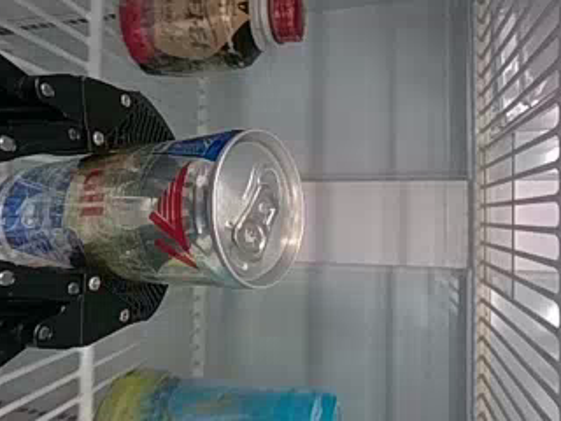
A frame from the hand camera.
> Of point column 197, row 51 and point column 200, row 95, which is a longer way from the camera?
point column 200, row 95
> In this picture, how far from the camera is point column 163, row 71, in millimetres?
294 millimetres
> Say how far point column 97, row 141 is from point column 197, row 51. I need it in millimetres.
166 millimetres
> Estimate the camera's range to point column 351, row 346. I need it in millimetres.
401 millimetres
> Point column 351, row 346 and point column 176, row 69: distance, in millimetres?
315 millimetres
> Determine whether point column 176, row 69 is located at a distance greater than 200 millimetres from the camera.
yes
